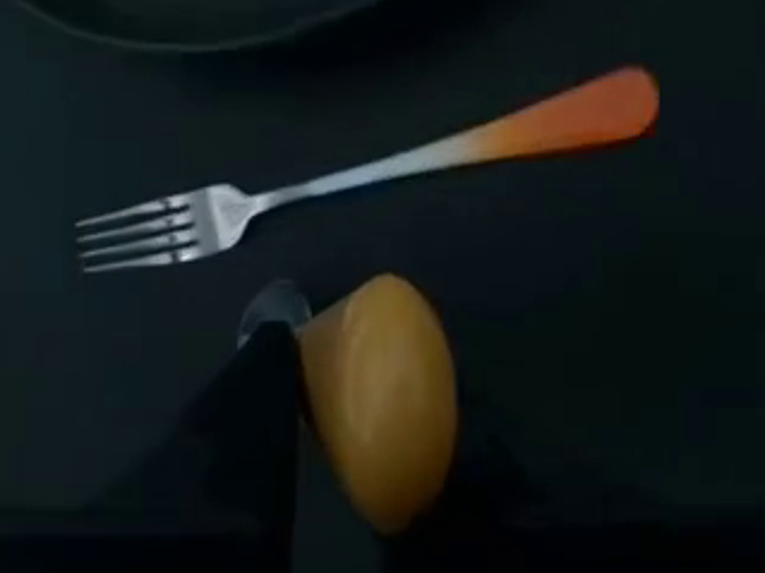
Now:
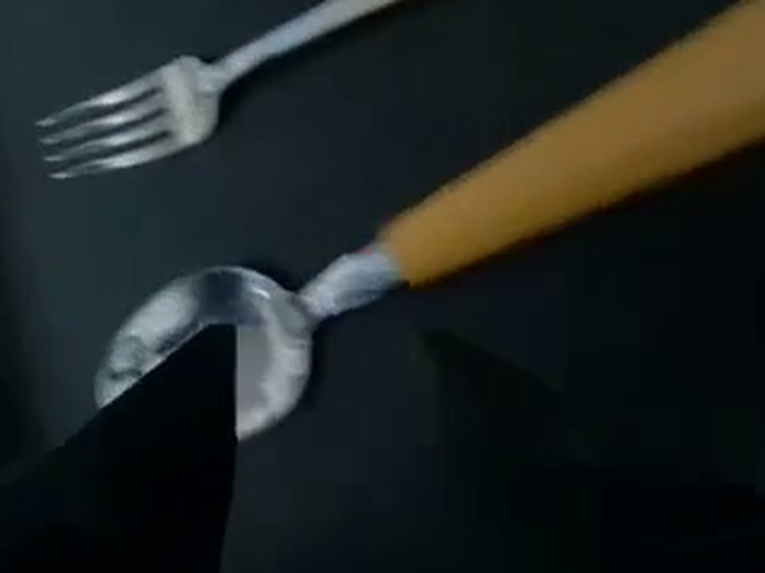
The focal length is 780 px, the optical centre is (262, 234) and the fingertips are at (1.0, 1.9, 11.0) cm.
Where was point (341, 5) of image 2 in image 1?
[371, 169]
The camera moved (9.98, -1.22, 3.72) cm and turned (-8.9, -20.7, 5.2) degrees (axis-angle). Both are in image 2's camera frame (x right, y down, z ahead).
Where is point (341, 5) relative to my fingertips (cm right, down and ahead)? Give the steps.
Match in image 1: (371, 169)
Lens distortion: small
Corrected for the turn = (371, 169) rotated by (8.9, 20.7, -5.2) degrees = (683, 1)
Parallax in x = 683 − 341 = 342 px
Pixels from centre = 683 − 262 = 421 px
Depth = (focal length × move right − pixels from centre × move ahead) / parallax = (780 × 9.98 − 421 × 3.72) / 342 = (7784.4 − 1566.12) / 342 = 6218.28 / 342 = 18.2 cm
Right of the camera = (x − centre x) × depth / focal length = (341 − 262) × 18.2 / 780 = 1.8 cm
Down from the camera = (y − centre y) × depth / focal length = (5 − 234) × 18.2 / 780 = -5.3 cm
Offset = (right, down, depth) − fingertips = (1.8, -5.3, 18.2) − (1.0, 1.9, 11.0) = (0.8, -7.2, 7.2) cm
Between the fingers? no
